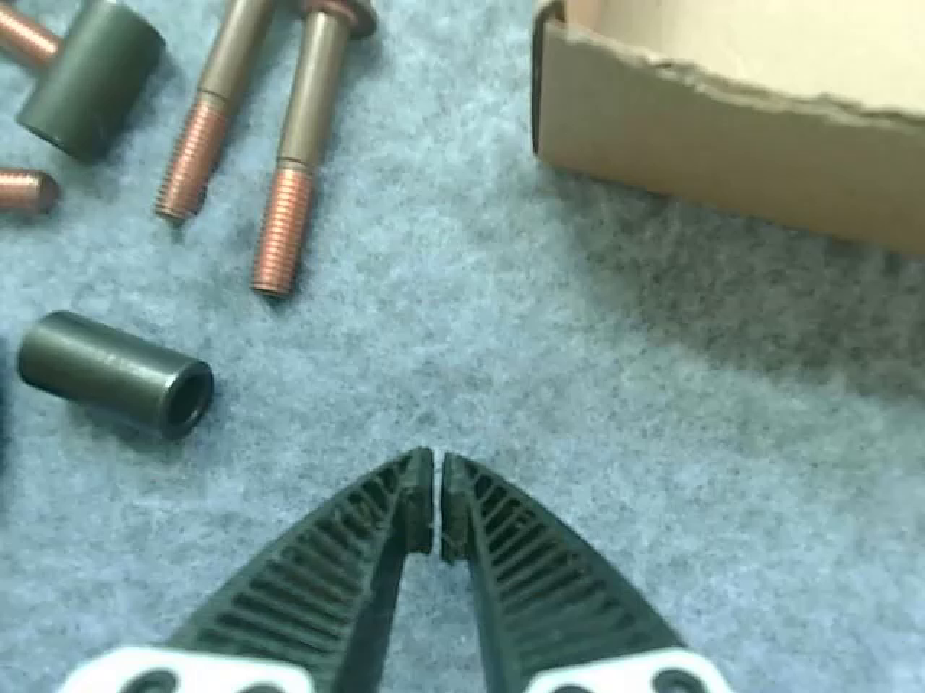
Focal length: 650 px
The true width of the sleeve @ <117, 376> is 0.015 m.
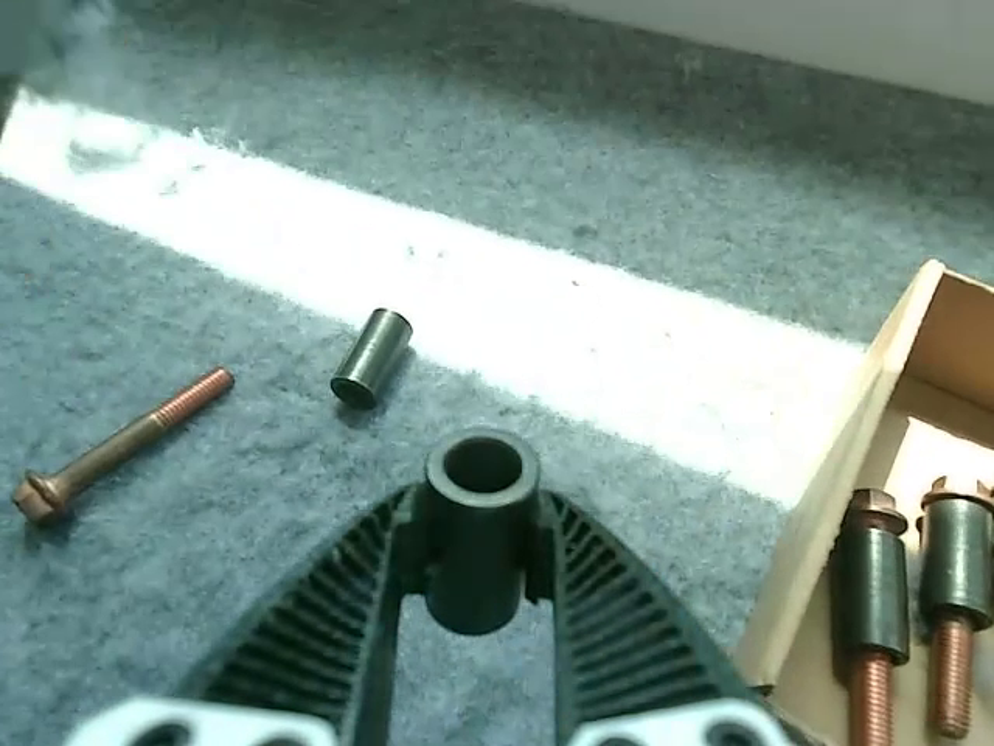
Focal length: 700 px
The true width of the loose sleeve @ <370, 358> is 0.016 m.
